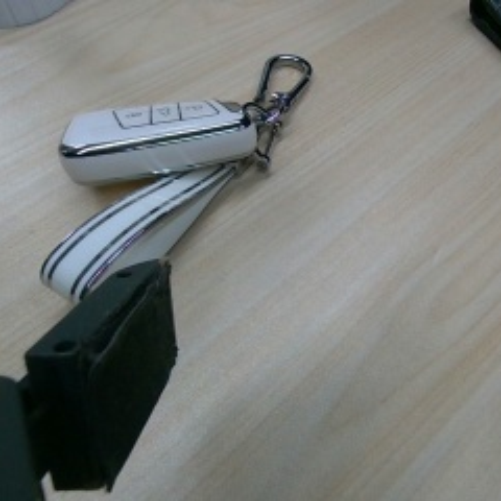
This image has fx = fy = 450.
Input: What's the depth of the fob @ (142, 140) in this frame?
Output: 152 mm
